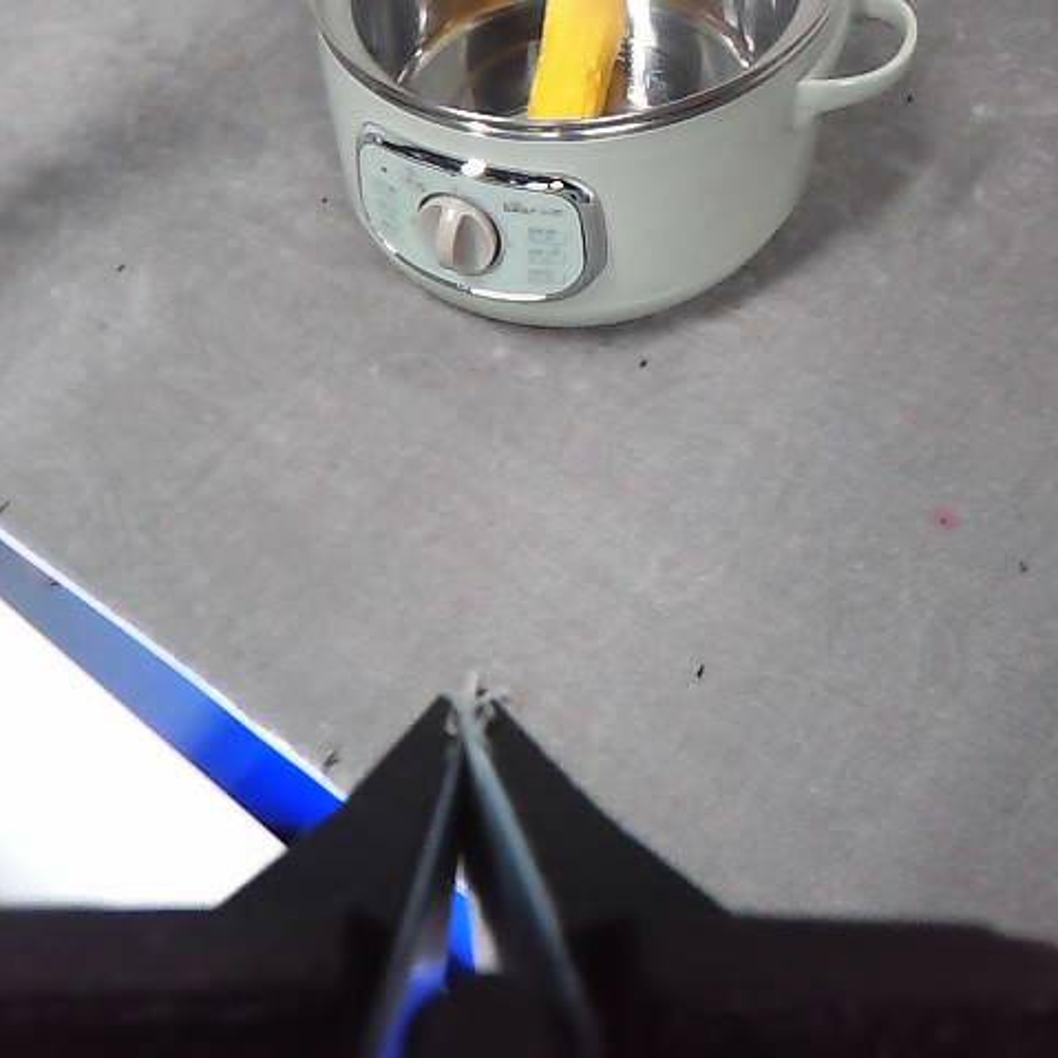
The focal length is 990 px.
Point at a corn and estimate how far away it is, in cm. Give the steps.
Location: (579, 54)
Opposite edges: (539, 52), (615, 66)
Size in pixels = √((615 - 539)² + (66 - 52)²) = 77 px
True size ≈ 4.0 cm
Distance from the camera = focal length × true size / size in pixels = 990 × 4.0 / 77 = 51.4 cm
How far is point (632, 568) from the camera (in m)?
0.450
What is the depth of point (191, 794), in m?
0.418
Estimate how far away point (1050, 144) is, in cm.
54.4
